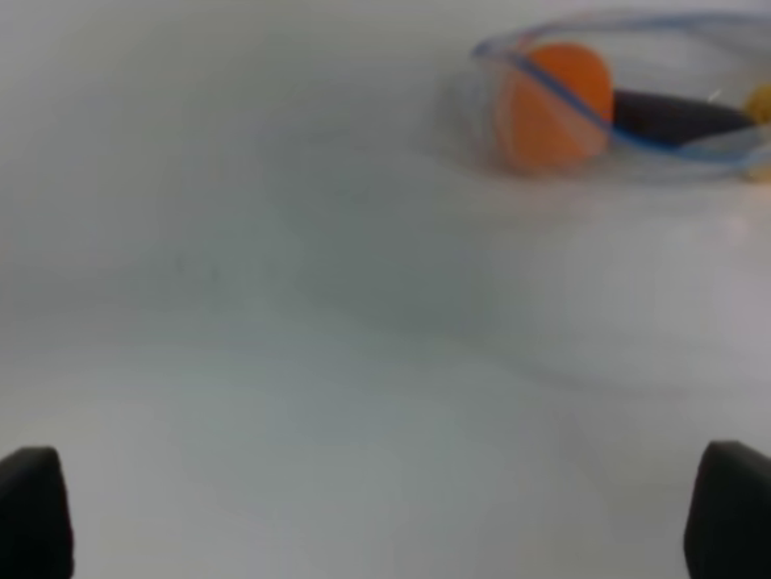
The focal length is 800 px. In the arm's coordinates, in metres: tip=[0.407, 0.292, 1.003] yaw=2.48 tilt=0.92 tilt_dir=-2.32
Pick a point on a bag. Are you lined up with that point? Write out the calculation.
Bag: pixel (640, 105)
Spot straight below the gripper: below the image
Gap right in the image ≈ 0.201 m
Gap up in the image ≈ 0.318 m
Image right, in the arm's axes = (cos(yaw), sin(yaw)) = (cos(2.48), sin(2.48)) = (-0.789, 0.614)
Image up, in the arm's axes = (-sin(yaw), cos(yaw)) = (-0.614, -0.789)
Move = gap right · image right + gap up · image up = 0.201 · (-0.789, 0.614) + 0.318 · (-0.614, -0.789) = (-0.354, -0.127) m
Goal = tip + move = (0.407, 0.292) + (-0.354, -0.127) = (0.053, 0.165) m
Length of the move = √((-0.354)² + (-0.127)²) = 0.376 m
Lined up (within 0.02 m)? 0.376 ≥ 0.02, so no
